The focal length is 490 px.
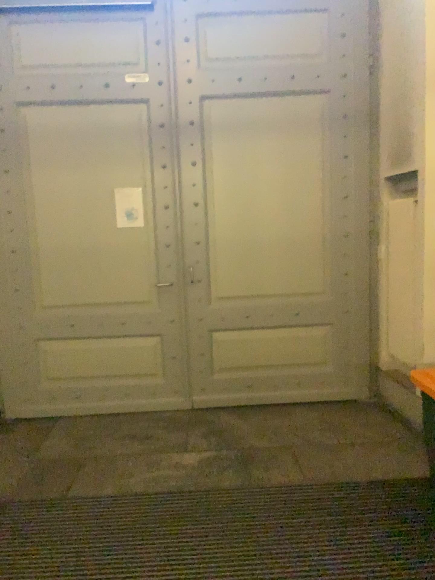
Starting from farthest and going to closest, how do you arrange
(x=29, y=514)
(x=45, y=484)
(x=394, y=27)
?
(x=394, y=27)
(x=45, y=484)
(x=29, y=514)

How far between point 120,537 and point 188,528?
1.10 feet

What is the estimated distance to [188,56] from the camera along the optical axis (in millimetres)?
3686

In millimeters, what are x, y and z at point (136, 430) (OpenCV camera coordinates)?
(-594, 1082, 3582)

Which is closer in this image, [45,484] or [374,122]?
[45,484]

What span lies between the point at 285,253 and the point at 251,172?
70 centimetres

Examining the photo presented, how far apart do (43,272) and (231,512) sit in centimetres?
235

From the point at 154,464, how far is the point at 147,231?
175 centimetres

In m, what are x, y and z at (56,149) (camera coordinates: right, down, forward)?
(-1.23, -1.04, 3.75)

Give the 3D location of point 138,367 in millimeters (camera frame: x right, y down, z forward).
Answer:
(-641, 683, 3979)

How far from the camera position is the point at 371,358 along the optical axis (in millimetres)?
3980

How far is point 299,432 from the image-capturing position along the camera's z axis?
343 cm

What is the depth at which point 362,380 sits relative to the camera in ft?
13.1

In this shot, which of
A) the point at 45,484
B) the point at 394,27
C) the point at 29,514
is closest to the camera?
the point at 29,514

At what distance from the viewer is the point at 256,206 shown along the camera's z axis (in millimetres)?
3850

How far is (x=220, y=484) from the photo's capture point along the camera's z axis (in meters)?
2.80

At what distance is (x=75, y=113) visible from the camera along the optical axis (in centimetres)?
373

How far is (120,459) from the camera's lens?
10.3 feet

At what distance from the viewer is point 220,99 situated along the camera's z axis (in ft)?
12.3

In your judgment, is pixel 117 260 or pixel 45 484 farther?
pixel 117 260

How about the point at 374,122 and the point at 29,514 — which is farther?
the point at 374,122

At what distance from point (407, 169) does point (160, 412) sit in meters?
2.62

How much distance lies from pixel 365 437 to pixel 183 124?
2.63 m
